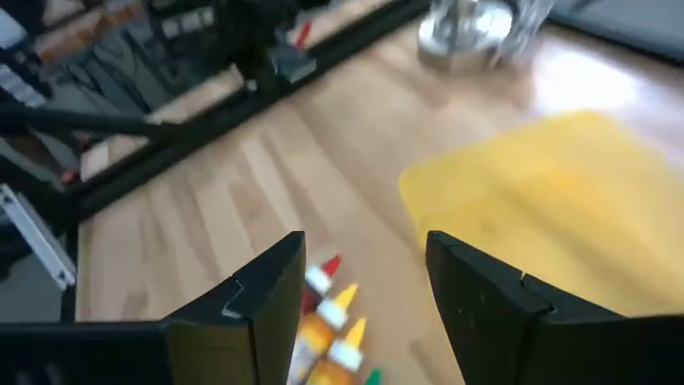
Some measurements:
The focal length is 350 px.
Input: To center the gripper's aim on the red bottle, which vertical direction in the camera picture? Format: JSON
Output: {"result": "down"}
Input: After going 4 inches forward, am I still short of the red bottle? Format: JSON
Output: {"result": true}
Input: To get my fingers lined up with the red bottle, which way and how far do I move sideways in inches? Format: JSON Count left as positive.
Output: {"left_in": 1.2}
